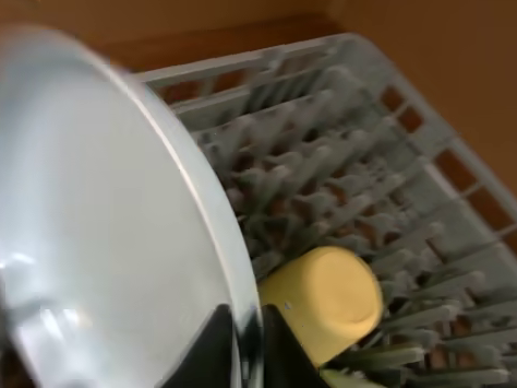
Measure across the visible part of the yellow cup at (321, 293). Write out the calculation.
True size: about 5.6 cm
Edge pixels: (297, 259), (354, 341)
Size in pixels = sqrt((354 - 297)^2 + (341 - 259)^2) = 100 px
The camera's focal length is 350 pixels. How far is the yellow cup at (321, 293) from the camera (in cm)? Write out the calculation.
Distance from the camera = focal length * true size / size in pixels = 350 * 5.6 / 100 = 19.6 cm
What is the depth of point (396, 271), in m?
0.362
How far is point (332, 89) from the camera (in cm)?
44.0
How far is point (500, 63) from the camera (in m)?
0.407
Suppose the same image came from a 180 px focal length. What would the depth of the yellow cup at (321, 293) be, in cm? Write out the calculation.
Distance from the camera = focal length * true size / size in pixels = 180 * 5.6 / 100 = 10.1 cm
